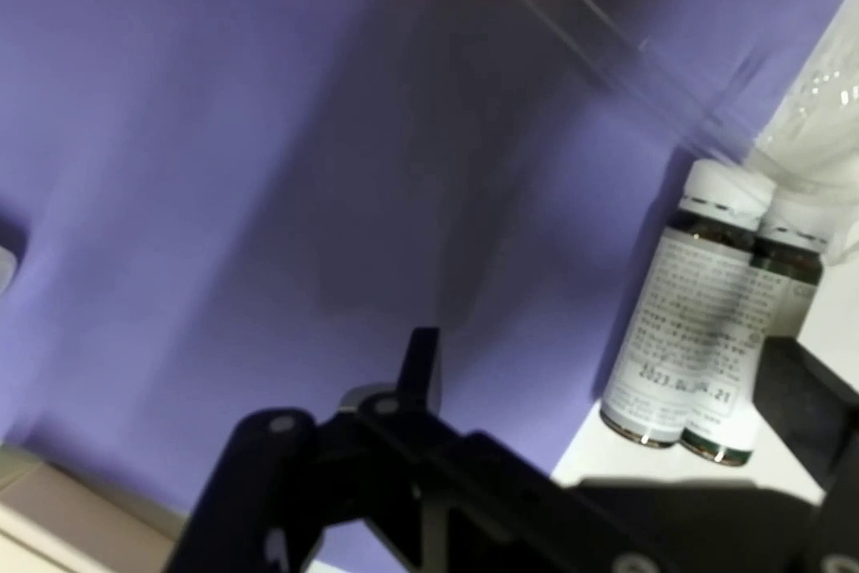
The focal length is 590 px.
Physically, the bottle located at (703, 252) is about 0.084m in length.
From the viewpoint of this photo, the bottle located at (703, 252) is 0.164m away.
The breadth of the bottle located at (703, 252) is about 0.023m.
